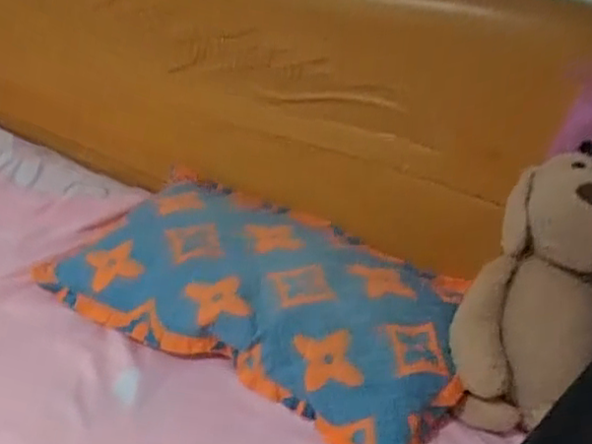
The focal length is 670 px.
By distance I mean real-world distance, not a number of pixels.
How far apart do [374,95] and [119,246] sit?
0.545 m

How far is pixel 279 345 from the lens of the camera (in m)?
1.001

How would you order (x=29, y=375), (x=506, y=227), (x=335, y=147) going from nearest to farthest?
(x=29, y=375) → (x=506, y=227) → (x=335, y=147)

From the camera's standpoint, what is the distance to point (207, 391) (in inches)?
40.52

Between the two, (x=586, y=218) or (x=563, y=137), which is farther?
(x=563, y=137)

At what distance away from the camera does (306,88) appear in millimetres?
1241

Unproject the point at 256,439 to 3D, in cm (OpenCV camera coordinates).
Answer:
(-5.9, 32.6, 97.4)

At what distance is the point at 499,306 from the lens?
3.455 feet

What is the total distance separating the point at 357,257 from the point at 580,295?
1.186 ft

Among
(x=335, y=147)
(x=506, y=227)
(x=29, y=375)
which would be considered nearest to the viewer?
(x=29, y=375)

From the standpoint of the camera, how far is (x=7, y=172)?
1486 mm

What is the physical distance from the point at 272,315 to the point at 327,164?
1.493 ft

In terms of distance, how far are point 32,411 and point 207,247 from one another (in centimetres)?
38.2

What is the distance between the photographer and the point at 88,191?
1.426 meters

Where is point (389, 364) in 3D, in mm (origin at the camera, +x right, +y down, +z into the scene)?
(142, 217, 1003)

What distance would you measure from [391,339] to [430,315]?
0.092 metres

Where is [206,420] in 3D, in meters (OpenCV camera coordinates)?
(-0.136, 0.301, 0.984)

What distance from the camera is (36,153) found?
1497 mm

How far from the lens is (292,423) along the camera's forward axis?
3.282 ft

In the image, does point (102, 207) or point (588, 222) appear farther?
point (102, 207)

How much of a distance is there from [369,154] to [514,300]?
47.8 cm

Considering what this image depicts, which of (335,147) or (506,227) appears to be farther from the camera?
(335,147)

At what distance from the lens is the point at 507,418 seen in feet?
3.416
